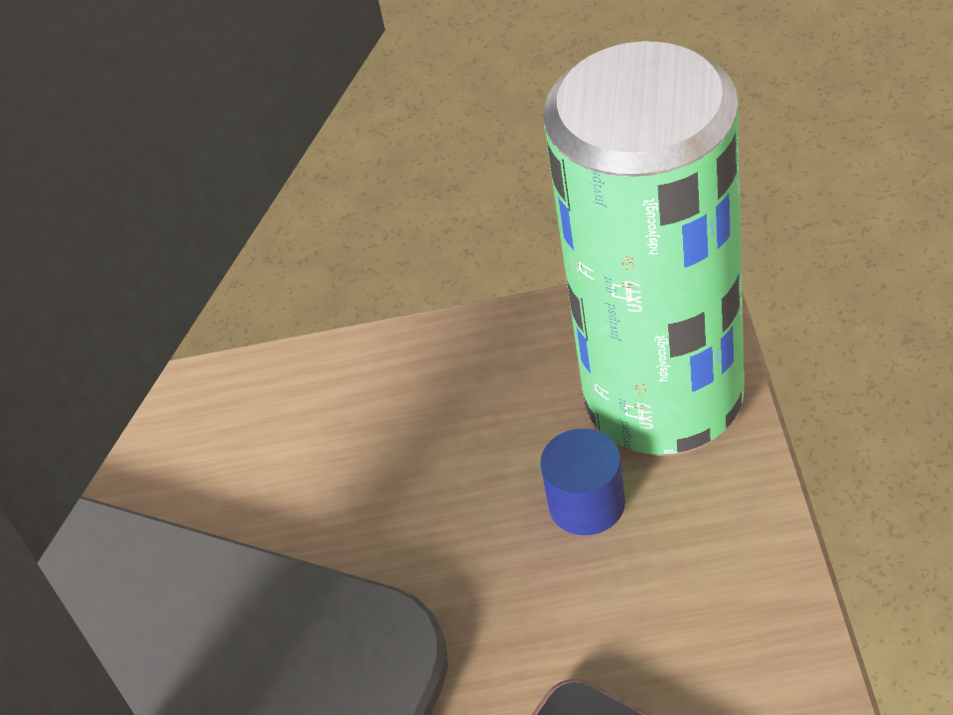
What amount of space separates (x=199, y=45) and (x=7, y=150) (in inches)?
3.18

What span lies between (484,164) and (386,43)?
284 millimetres

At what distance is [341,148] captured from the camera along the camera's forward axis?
2011 millimetres

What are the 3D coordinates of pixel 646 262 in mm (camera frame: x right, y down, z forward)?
(48, -27, 449)

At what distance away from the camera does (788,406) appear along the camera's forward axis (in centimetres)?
166.0

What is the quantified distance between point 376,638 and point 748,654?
11.1cm

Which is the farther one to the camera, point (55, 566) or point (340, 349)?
point (340, 349)

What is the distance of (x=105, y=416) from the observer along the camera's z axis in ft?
1.403

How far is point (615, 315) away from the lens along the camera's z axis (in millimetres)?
471

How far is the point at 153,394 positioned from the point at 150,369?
131 mm

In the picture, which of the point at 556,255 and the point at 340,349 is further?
the point at 556,255

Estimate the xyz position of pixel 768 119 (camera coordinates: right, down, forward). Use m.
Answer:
(0.352, -0.287, 1.936)

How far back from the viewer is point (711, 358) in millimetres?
489

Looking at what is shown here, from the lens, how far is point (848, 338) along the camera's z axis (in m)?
1.706

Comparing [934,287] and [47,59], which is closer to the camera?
[47,59]

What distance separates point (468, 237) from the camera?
6.169ft

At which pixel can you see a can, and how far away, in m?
(651, 241), 0.443 m

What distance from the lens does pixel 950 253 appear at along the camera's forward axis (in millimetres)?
1761
